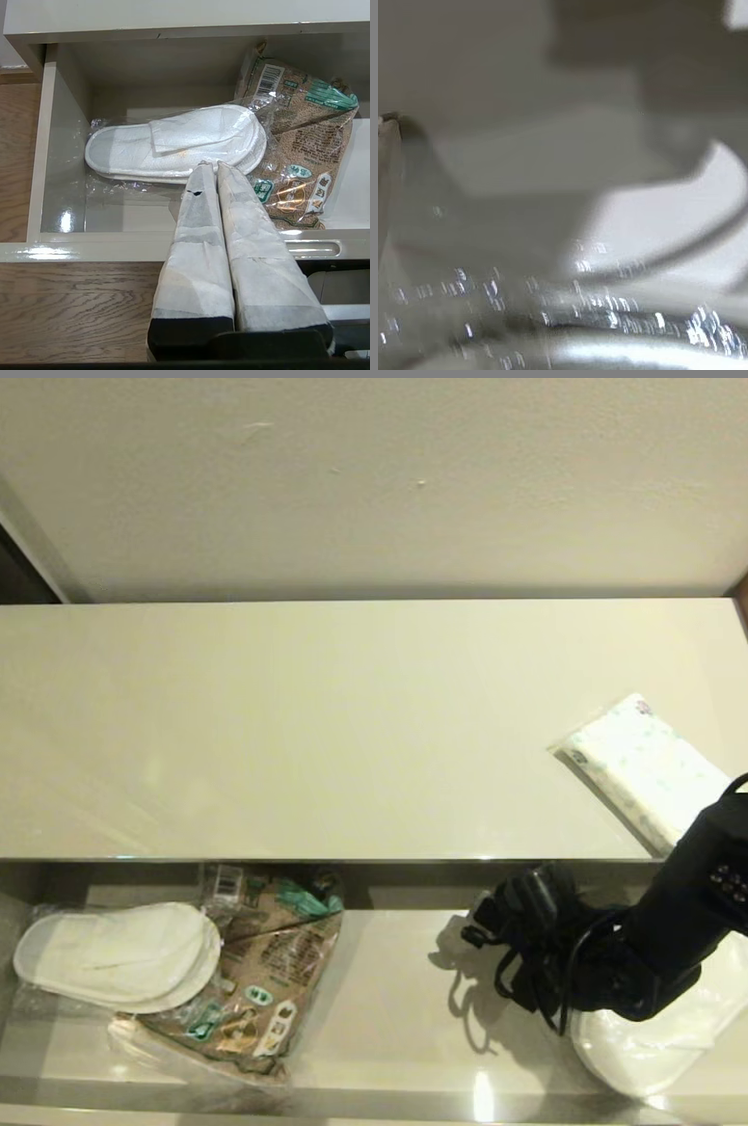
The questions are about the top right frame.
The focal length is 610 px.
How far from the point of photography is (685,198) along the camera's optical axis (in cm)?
16.0

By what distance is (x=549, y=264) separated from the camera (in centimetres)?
15.8

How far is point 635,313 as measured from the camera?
0.554ft

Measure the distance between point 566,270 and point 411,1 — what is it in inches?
2.98

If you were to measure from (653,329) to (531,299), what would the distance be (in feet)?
0.123

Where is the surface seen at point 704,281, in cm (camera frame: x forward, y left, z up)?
(17.2, -4.1, -2.7)

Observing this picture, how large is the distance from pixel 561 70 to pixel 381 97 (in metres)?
0.040

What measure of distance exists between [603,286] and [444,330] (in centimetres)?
4.3

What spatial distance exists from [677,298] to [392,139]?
3.66 inches

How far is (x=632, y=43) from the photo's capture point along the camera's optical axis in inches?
5.32

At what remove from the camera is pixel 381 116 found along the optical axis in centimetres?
13.8

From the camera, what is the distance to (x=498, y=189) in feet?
0.488

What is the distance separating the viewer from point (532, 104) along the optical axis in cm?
14.1

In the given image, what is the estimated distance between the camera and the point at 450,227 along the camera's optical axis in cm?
15.0

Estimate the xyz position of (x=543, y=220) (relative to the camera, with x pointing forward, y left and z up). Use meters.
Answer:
(0.154, 0.005, -0.009)

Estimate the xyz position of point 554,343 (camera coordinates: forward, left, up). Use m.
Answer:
(0.165, 0.002, -0.043)

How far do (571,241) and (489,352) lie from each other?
38mm

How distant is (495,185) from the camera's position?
149mm
